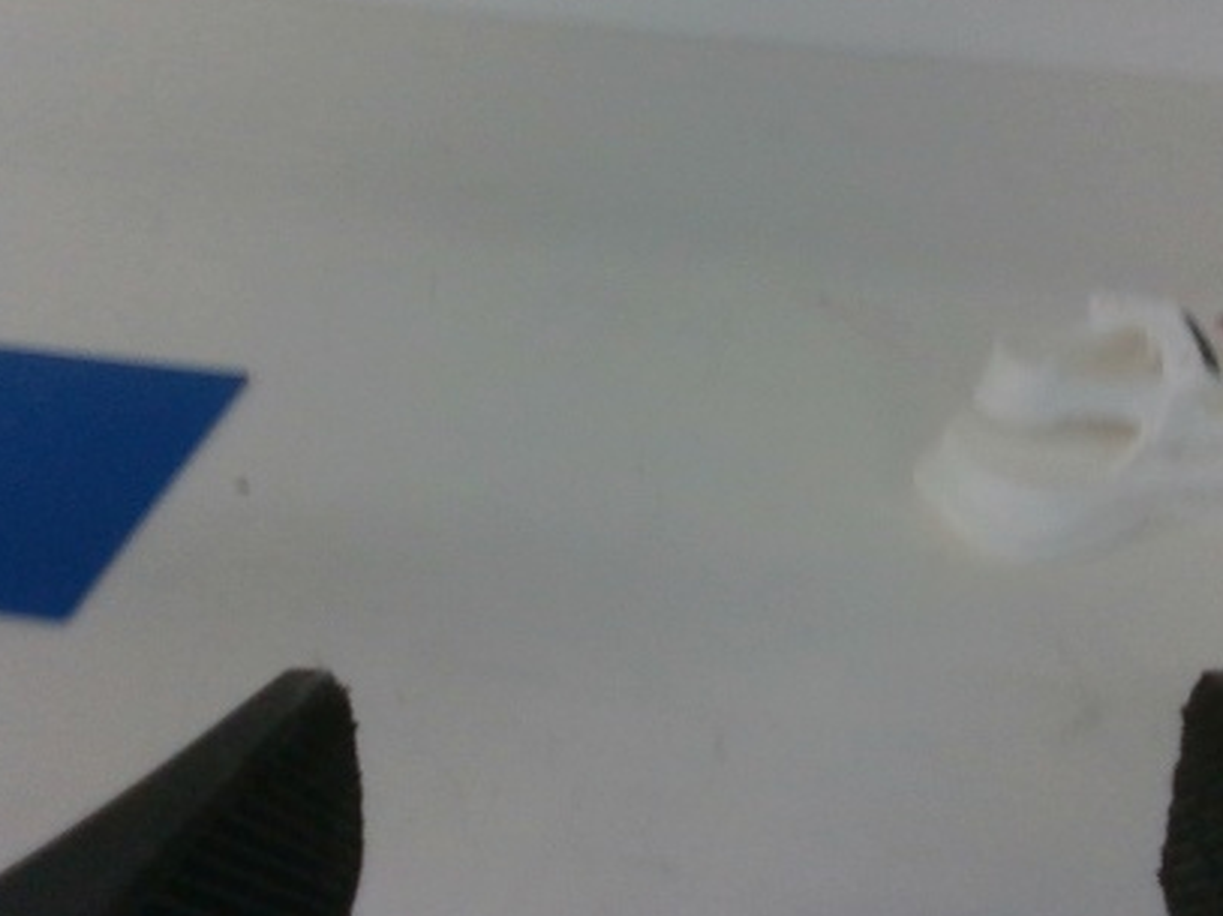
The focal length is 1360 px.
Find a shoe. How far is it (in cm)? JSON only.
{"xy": [1143, 436], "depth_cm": 33.7}
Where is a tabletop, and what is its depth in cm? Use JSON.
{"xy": [638, 250], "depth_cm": 47.1}
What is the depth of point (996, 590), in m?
0.341
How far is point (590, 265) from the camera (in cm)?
46.2
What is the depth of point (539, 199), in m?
0.497
